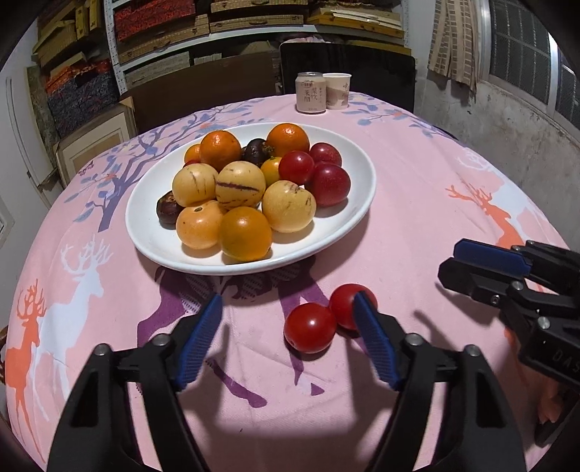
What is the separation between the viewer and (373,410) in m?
0.10

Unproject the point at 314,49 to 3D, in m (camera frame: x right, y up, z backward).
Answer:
(0.160, 1.087, -0.925)

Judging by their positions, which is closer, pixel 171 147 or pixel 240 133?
pixel 240 133

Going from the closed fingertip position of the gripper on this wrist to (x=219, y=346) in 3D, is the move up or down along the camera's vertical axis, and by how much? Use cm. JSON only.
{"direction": "down", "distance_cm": 3.6}

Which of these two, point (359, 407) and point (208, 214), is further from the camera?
point (208, 214)

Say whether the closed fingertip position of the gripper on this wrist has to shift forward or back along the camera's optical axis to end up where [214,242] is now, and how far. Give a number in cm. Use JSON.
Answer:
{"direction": "forward", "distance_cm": 3.4}

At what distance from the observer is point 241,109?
46.3cm

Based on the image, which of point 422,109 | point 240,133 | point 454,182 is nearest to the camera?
point 454,182

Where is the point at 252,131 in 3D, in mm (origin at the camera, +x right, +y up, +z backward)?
(-50, 158, -296)

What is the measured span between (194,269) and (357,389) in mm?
124

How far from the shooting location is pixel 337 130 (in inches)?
13.82

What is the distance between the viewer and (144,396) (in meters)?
0.04

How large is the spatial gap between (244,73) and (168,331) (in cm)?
132.0

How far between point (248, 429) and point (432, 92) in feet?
6.17

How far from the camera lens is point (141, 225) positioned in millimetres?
176

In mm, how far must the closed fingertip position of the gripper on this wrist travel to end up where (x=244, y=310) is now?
37

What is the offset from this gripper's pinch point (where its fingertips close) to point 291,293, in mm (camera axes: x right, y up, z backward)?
(4, -4, -25)

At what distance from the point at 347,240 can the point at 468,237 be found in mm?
134

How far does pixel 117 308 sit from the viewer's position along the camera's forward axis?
0.482 ft

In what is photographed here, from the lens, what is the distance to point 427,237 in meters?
0.18

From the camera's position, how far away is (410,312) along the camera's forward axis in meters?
0.14

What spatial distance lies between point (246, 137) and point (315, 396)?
31.4 cm

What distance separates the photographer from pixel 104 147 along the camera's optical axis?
88.3 centimetres

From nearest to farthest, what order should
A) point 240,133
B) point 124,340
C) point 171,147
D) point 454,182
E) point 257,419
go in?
point 257,419, point 124,340, point 454,182, point 240,133, point 171,147

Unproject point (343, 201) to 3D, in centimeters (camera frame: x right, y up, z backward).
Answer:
(5.2, 3.4, -19.8)

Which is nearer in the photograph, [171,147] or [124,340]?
[124,340]

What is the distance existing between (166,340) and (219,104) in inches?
51.84
